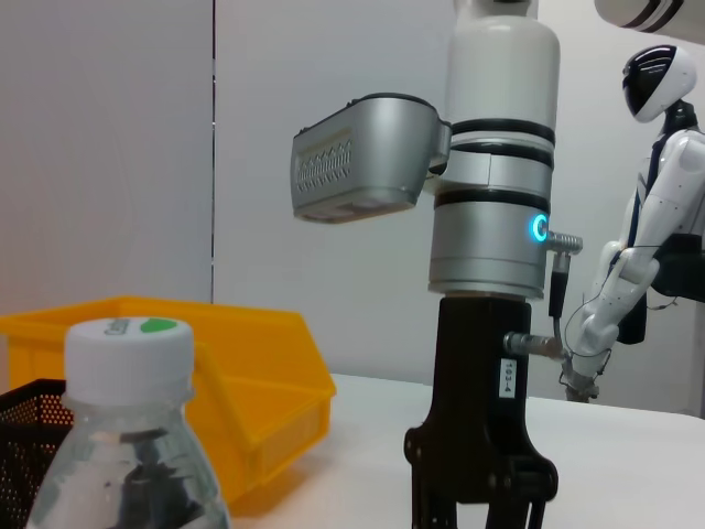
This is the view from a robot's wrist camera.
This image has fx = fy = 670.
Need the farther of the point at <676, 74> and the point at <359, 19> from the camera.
The point at <676, 74> is farther.
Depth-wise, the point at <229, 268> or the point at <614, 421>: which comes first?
The point at <614, 421> sits closer.
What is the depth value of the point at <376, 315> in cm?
I'd say 83.9 centimetres.
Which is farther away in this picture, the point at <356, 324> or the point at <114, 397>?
The point at <356, 324>, I'd say.
